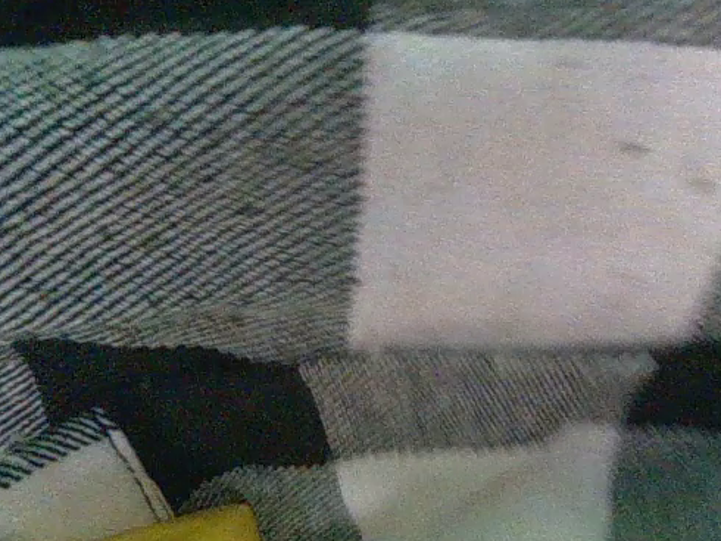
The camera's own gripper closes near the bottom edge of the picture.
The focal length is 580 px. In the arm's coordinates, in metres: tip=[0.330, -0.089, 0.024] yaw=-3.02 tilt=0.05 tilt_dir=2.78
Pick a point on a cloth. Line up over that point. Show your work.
Cloth: at (347, 235)
Where the gripper would land: (451, 531)
Offset right in the image ≈ -0.011 m
Offset up in the image ≈ 0.052 m
Image right, in the arm's axes = (cos(yaw), sin(yaw)) = (cos(-3.02), sin(-3.02)) = (-0.993, -0.121)
Image up, in the arm's axes = (-sin(yaw), cos(yaw)) = (0.121, -0.993)
Move = offset right × image right + offset up × image up = -0.011 × (-0.993, -0.121) + 0.052 × (0.121, -0.993) = (0.017, -0.050) m
Target = tip + move = (0.330, -0.089) + (0.017, -0.050) = (0.347, -0.139) m
Distance to move = √(0.017² + (-0.050)²) = 0.053 m
Lined up to begin with (within 0.02 m)? 0.053 ≥ 0.02, so no
